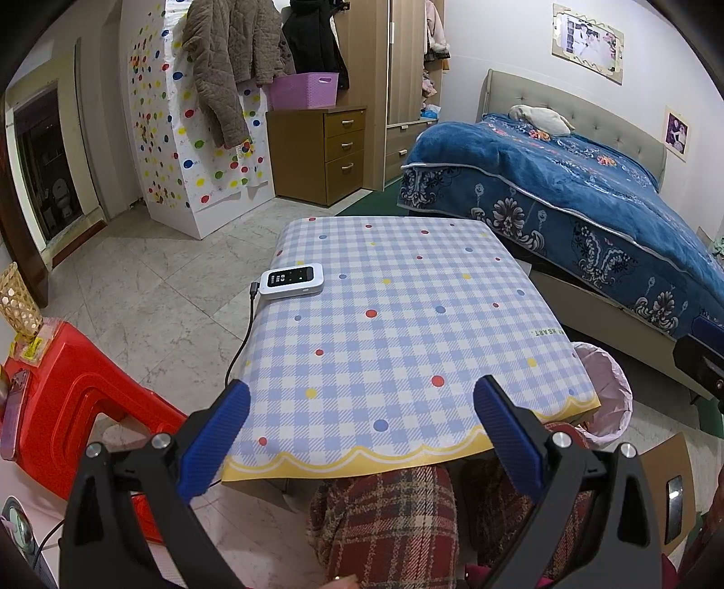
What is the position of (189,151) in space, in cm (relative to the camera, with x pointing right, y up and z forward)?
(-85.3, 76.9, 103.7)

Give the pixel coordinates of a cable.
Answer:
(251, 317)

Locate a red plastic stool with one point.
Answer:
(77, 399)

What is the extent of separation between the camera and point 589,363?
525 millimetres

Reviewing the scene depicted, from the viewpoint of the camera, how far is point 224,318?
0.956 metres

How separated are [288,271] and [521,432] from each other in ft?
1.288

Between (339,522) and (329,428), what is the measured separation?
0.332 feet

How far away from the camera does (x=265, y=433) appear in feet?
0.824

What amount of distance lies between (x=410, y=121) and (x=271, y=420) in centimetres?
209.4

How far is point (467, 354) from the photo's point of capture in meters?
0.327

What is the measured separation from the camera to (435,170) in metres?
0.678

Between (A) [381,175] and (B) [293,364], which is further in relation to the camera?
(A) [381,175]

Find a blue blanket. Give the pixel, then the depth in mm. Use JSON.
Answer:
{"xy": [566, 195], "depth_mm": 517}

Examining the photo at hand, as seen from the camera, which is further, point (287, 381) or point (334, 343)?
point (334, 343)

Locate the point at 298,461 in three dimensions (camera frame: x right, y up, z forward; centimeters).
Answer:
(-6.0, -14.8, 23.4)

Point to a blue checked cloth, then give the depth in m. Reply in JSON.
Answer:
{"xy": [407, 317], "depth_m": 0.372}

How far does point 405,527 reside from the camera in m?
0.187

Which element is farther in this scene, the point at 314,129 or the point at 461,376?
the point at 314,129

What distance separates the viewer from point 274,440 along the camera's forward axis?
0.809 ft

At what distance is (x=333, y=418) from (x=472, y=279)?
316 mm

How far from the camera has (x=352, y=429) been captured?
0.258 metres
